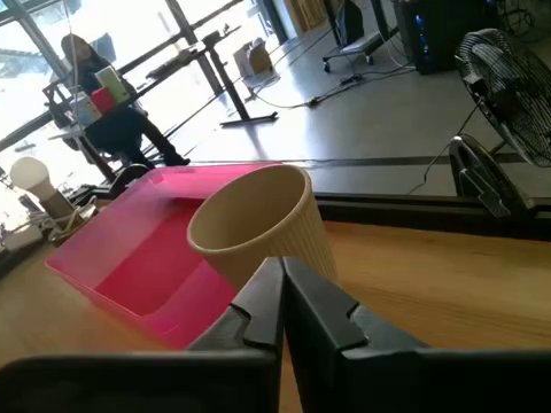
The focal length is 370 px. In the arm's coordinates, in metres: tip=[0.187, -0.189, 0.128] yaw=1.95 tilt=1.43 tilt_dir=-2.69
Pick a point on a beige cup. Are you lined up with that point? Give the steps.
Beige cup: at (256, 223)
Where the gripper would land, going straight down: below the image
Error right in the image ≈ -0.040 m
Error up in the image ≈ 0.142 m
Image right, in the arm's axes = (cos(yaw), sin(yaw)) = (cos(1.95), sin(1.95)) = (-0.370, 0.929)
Image up, in the arm's axes = (-sin(yaw), cos(yaw)) = (-0.929, -0.370)
Move = error right × image right + error up × image up = -0.040 × (-0.370, 0.929) + 0.142 × (-0.929, -0.370) = (-0.117, -0.090) m
Goal = tip + move = (0.187, -0.189) + (-0.117, -0.090) = (0.070, -0.279) m
Length of the move = √((-0.117)² + (-0.090)²) = 0.148 m
Lined up (within 0.02 m)? 0.148 ≥ 0.02, so no
